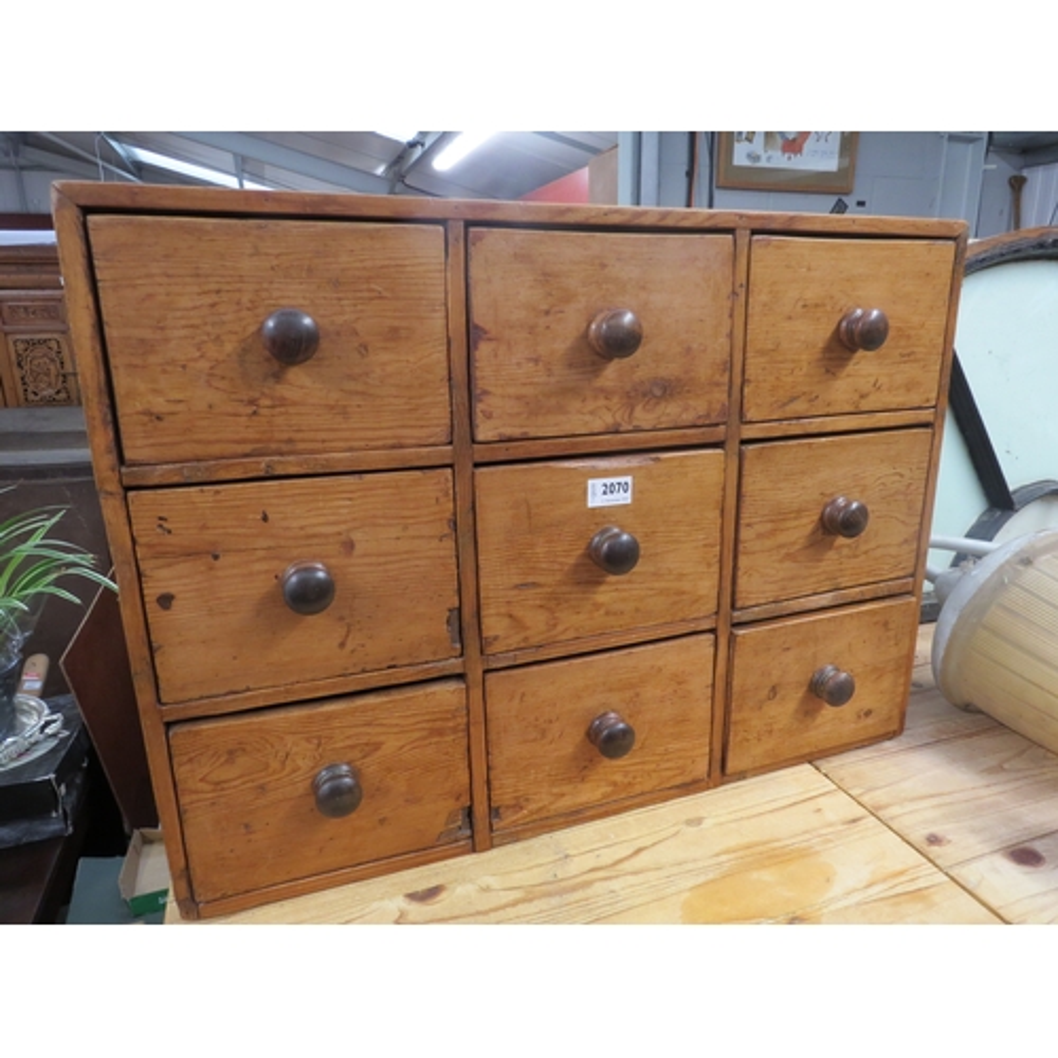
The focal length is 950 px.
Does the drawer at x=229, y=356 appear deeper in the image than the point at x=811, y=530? nope
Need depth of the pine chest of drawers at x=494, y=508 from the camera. approximately 705 mm
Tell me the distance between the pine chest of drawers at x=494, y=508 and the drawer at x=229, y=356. approximately 214 mm
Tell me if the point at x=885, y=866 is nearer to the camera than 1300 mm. yep
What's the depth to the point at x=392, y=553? approximately 685 mm
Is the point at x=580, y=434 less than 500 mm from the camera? nope
